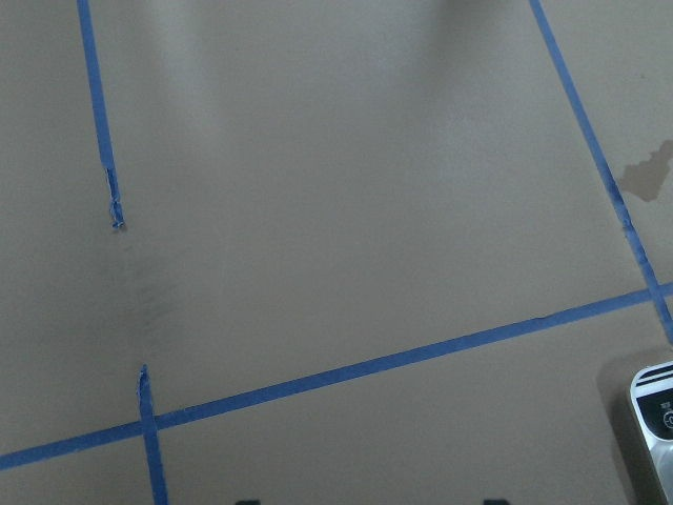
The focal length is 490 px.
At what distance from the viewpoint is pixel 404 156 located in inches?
16.10

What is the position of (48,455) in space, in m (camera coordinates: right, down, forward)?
(-0.200, 0.138, 0.338)

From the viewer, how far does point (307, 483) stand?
1.130ft

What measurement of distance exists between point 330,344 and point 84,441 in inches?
7.28

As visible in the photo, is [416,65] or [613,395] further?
[416,65]

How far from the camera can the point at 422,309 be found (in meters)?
0.379

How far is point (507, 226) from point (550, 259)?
4.3 cm

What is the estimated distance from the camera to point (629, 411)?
0.370m

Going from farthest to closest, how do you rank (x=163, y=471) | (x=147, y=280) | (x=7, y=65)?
(x=7, y=65)
(x=147, y=280)
(x=163, y=471)

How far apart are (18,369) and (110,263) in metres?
0.097

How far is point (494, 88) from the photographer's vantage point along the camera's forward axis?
42.9cm

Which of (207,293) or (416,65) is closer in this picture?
(207,293)

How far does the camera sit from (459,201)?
1.320ft

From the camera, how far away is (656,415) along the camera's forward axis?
1.151 feet

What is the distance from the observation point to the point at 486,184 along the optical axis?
407 millimetres

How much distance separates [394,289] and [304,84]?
0.628 ft

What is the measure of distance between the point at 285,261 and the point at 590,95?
1.001 ft

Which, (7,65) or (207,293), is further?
(7,65)

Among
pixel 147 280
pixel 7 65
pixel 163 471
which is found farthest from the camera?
pixel 7 65

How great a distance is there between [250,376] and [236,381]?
11 millimetres

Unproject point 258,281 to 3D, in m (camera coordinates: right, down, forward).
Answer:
(-0.061, 0.020, 0.376)

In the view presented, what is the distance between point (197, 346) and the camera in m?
0.362

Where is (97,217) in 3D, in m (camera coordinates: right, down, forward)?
(-0.186, -0.030, 0.380)
